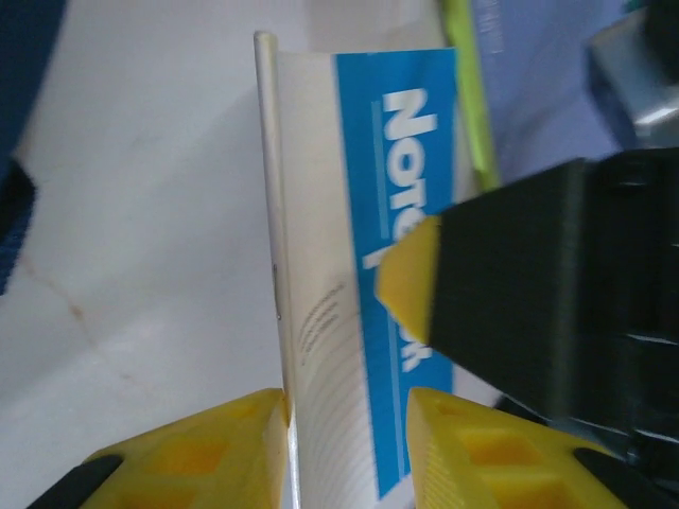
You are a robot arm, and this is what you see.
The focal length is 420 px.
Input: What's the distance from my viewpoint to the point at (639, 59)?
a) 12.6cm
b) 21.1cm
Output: a
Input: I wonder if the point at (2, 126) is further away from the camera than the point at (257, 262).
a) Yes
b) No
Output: b
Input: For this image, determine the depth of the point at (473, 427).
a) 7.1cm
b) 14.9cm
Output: a
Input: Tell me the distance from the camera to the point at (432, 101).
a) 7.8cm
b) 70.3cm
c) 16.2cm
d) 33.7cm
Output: c
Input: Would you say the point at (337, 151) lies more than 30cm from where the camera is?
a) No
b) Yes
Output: a
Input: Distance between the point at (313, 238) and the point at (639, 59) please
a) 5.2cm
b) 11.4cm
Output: b
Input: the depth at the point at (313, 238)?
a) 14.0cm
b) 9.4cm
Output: a
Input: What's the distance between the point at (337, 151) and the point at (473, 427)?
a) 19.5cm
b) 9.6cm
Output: b
